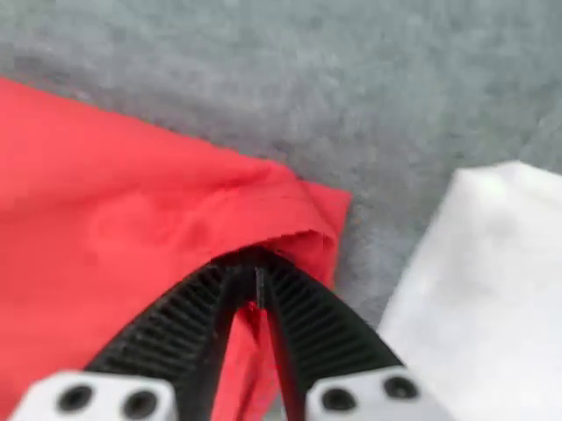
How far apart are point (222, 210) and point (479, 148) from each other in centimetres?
9.4

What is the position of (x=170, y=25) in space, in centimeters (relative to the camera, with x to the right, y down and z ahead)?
(-3.4, -5.9, 13.0)

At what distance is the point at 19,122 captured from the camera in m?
0.13

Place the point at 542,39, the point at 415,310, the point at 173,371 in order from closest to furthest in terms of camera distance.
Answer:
the point at 173,371 < the point at 542,39 < the point at 415,310

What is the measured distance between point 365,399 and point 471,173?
97 mm

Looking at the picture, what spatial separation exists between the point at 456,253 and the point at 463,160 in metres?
0.03

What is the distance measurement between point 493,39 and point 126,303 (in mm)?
158

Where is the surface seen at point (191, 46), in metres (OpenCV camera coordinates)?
(-0.028, -0.053, 0.133)

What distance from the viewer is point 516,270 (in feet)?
0.45

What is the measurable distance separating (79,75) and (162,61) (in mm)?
29

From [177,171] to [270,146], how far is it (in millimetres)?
34

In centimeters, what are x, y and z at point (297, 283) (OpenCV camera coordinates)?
(0.6, 2.2, 11.3)

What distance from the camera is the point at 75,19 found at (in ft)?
0.43

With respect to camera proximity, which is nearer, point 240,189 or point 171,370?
point 171,370

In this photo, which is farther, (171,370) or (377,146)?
(377,146)

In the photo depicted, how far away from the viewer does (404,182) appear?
5.84 inches

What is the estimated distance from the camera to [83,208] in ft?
0.47

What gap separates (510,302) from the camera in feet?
0.47

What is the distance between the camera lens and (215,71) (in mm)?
136

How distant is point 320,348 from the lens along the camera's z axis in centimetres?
9.0

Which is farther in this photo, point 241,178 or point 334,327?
point 241,178

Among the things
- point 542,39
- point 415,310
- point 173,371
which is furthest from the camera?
point 415,310

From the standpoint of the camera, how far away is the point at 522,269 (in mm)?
136
